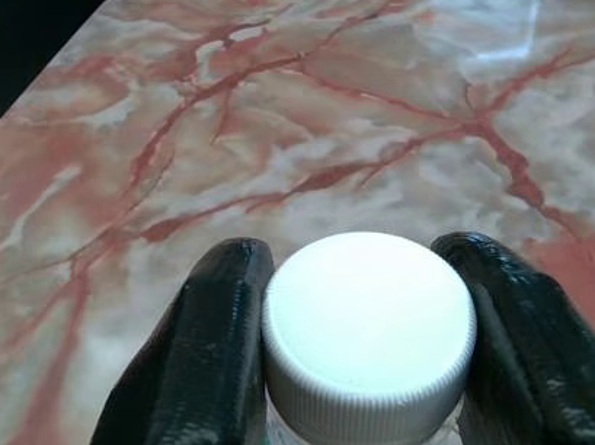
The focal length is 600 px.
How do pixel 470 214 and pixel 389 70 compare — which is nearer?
pixel 470 214

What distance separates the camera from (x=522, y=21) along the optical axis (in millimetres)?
430

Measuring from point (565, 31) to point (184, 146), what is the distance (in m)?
0.276

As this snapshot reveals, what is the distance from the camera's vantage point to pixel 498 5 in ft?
1.494

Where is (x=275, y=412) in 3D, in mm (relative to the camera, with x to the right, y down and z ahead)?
(-3, 27, 85)

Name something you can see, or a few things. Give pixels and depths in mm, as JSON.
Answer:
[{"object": "white cap", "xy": [368, 327], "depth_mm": 78}]

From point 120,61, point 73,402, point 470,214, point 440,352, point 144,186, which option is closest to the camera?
point 440,352

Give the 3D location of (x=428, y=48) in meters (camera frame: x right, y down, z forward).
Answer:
(0.093, -0.125, 0.419)

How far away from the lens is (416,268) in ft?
0.281

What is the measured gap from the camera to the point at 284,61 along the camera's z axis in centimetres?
43.9

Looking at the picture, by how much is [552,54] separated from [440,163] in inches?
5.52

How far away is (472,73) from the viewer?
0.384 m

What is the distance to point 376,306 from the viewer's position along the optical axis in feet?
0.266

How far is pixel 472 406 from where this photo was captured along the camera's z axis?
8.1 cm

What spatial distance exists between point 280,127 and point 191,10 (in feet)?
0.772

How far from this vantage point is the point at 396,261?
0.087 meters

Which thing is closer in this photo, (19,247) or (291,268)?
(291,268)
